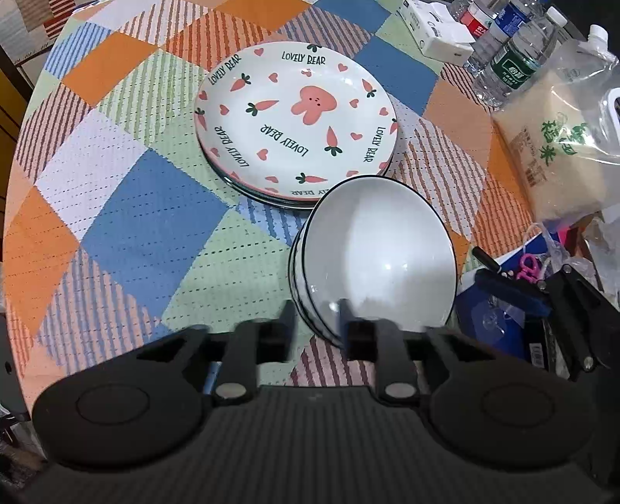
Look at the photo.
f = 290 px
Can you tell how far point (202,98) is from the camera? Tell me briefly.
Around 0.244 m.
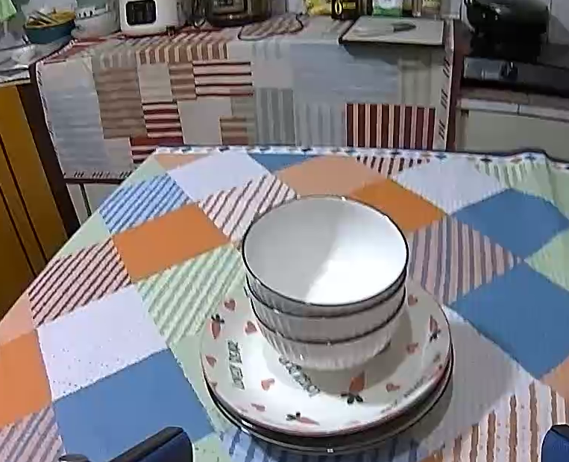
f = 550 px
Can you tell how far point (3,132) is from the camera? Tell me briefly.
Around 0.829 m.
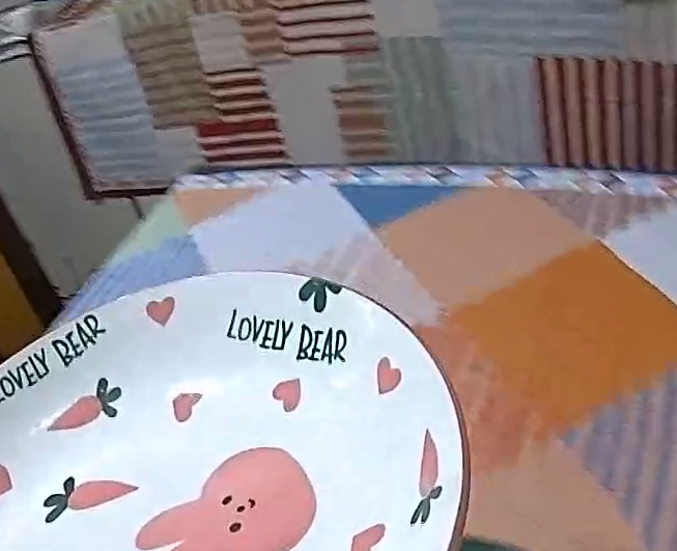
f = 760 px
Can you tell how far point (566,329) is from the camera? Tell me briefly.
Around 0.468 m.
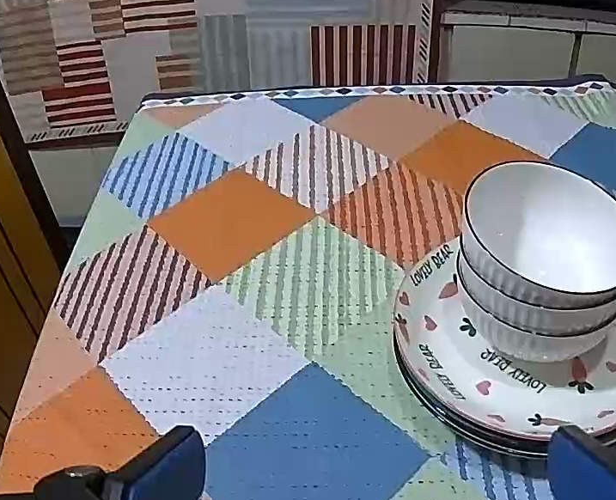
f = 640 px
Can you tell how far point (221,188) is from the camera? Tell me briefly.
Around 0.677 m.
